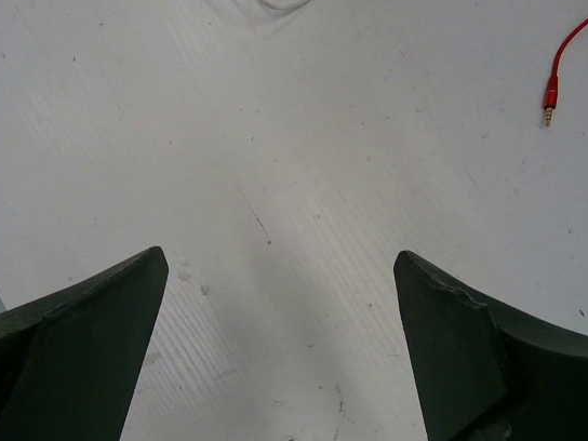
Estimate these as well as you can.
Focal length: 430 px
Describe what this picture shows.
Two dark gripper fingers reach over a scuffed, pale surface, with a red cable ending in an audio-style plug at the upper right and part of a whitish loop at the top edge.
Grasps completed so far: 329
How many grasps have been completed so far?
329 grasps
Which side would I find the red plug at 548,92 on relative to my fingers, left or right?
I'm going with right.
Tell me whether the jaws would still fall short of the red plug at 548,92 once pushed 5 inches along their axis.
yes
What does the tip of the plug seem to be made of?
Gold-coloured metal
